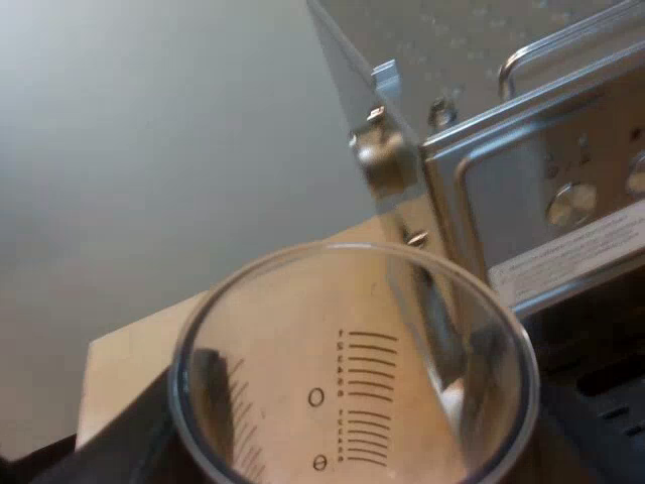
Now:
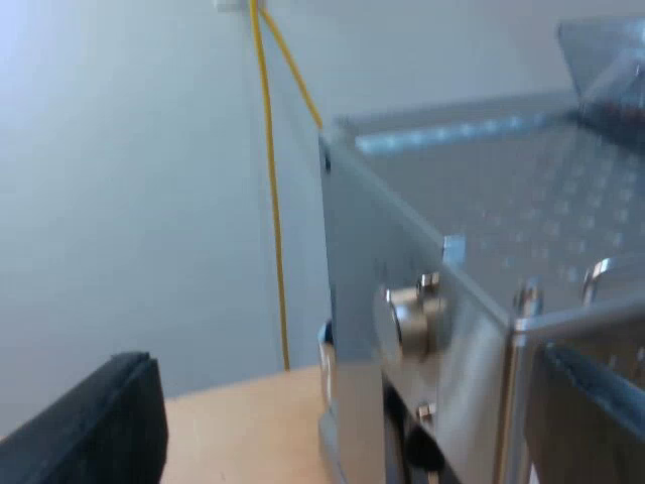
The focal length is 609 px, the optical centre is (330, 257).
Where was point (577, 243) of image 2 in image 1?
[517, 32]
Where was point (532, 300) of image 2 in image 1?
[444, 113]
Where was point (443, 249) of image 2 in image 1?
[375, 79]
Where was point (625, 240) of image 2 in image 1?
[569, 14]
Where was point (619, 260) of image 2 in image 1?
[540, 42]
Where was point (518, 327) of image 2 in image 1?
[427, 144]
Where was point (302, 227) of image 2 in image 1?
hidden
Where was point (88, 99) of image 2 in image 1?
out of view
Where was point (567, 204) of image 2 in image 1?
out of view
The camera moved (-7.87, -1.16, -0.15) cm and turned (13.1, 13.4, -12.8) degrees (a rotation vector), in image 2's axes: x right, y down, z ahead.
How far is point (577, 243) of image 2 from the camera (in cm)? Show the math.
Match in image 1: (517, 32)
Lens distortion: small
Corrected for the turn = (517, 32) rotated by (-13.1, -13.4, 12.8) degrees = (390, 213)
Shift in x = 390 − 577 = -187 px
Pixels from centre = 390 − 330 = 60 px
Depth = (focal length × move right − pixels from centre × move ahead) / shift = (609 × (-7.87) − 60 × (-0.15)) / (-187) = (-4792.83 − (-9)) / (-187) = -4783.83 / (-187) = 25.6 cm
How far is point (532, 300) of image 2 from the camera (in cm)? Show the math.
Match in image 1: (444, 113)
Lens distortion: small
Corrected for the turn = (444, 113) rotated by (-13.1, -13.4, 12.8) degrees = (312, 268)
Shift in x = 312 − 532 = -220 px
Pixels from centre = 312 − 330 = -18 px
Depth = (focal length × move right − pixels from centre × move ahead) / shift = (609 × (-7.87) − (-18) × (-0.15)) / (-220) = (-4792.83 − 2.7) / (-220) = -4795.53 / (-220) = 21.8 cm
